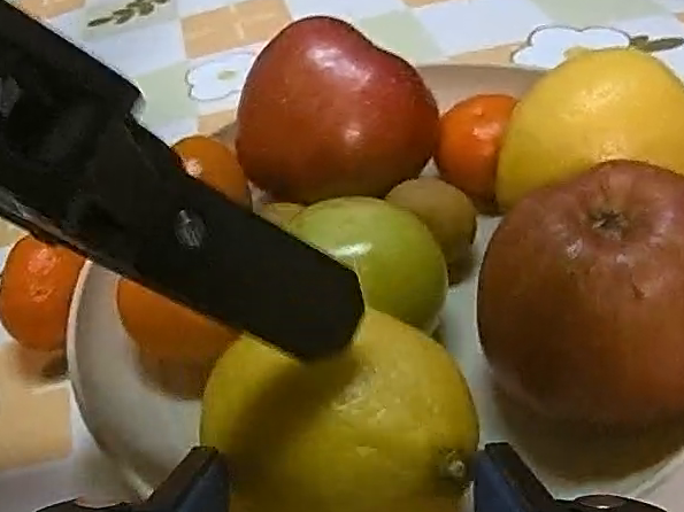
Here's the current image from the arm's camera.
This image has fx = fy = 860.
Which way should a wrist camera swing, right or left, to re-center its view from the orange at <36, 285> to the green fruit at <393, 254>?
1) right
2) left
1)
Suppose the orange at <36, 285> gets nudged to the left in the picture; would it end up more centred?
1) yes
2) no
2)
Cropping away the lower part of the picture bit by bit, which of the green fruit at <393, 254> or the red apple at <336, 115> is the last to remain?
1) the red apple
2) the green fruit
1)
